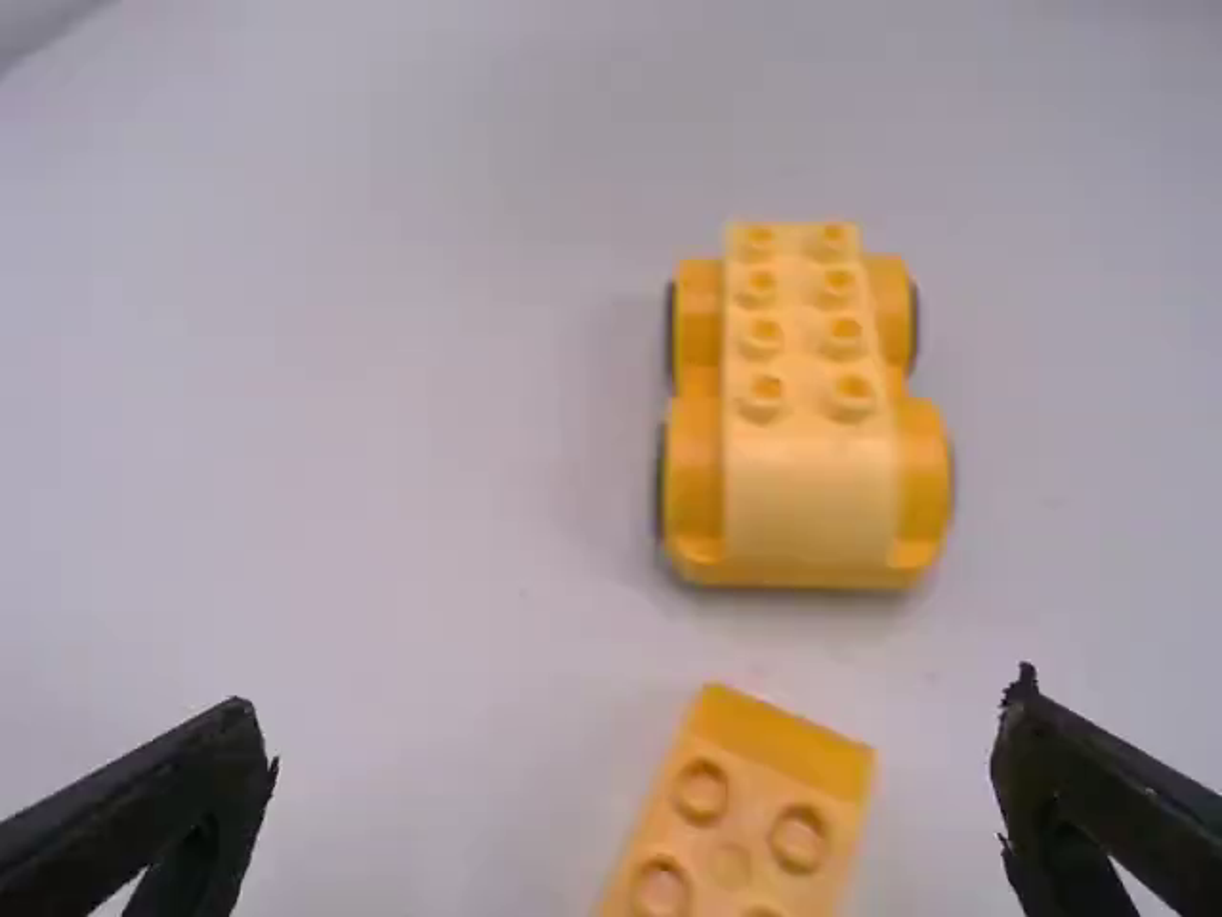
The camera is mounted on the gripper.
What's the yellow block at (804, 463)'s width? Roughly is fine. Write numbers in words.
five centimetres
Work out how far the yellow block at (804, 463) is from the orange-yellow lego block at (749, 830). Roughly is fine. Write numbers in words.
six centimetres
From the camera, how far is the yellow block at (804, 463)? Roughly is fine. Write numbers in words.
fourteen centimetres
